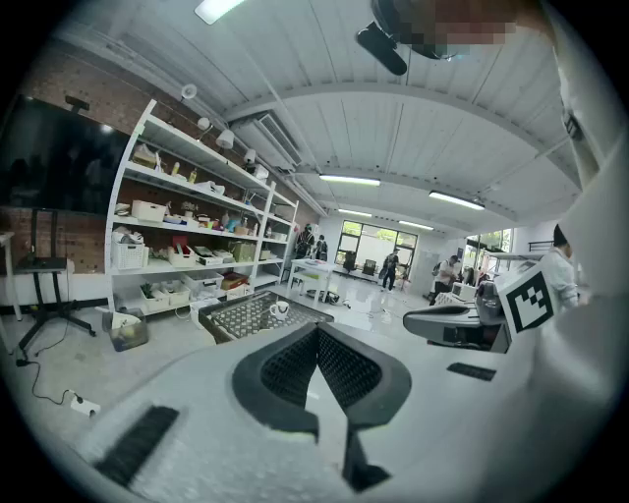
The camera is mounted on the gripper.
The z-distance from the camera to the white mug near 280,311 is 0.80 m.
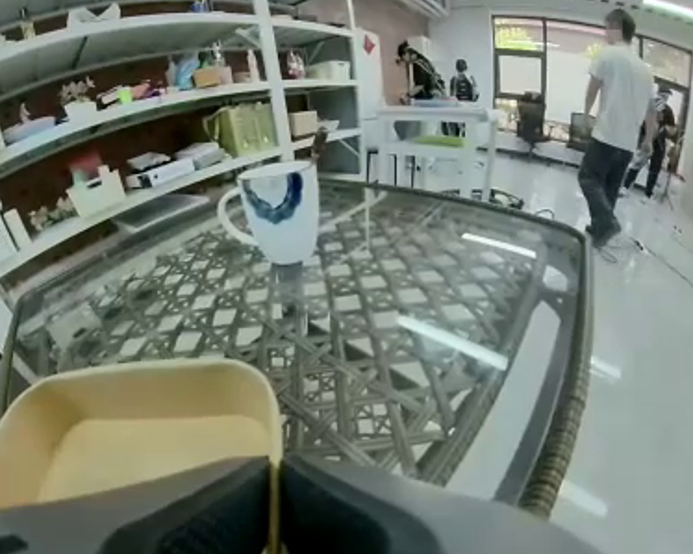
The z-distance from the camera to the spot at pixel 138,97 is 1.04 m.
